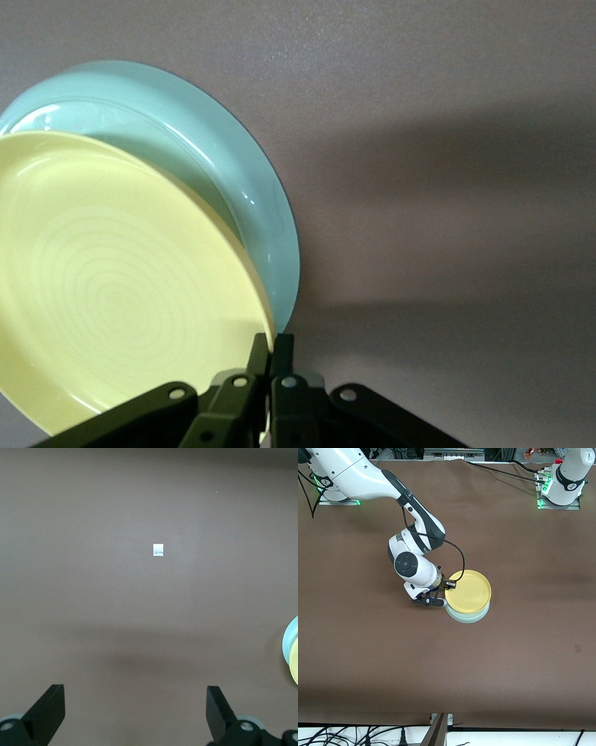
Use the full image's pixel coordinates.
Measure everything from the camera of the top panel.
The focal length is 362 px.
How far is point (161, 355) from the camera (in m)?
0.192
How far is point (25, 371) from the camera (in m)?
0.212
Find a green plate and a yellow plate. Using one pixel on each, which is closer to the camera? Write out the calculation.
Green plate: pixel (206, 150), depth ≈ 14.6 cm
Yellow plate: pixel (113, 298), depth ≈ 18.9 cm
Compare the depths: 14.6 < 18.9
Answer: green plate
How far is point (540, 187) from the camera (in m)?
0.131
